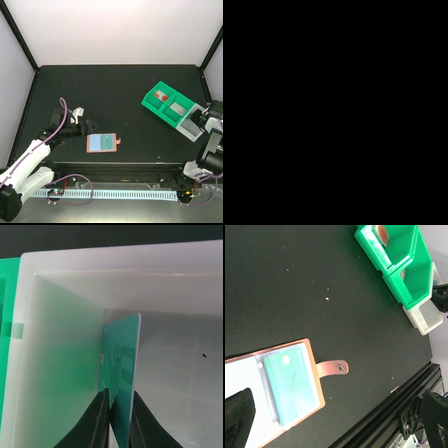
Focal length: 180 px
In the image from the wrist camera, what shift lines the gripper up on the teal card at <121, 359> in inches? right: 0.1 inches and up: 0.8 inches
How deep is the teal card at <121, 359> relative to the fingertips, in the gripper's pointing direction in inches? 0.3 inches
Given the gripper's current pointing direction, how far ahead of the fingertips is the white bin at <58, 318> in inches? 0.6 inches
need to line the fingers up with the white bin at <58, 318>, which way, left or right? left
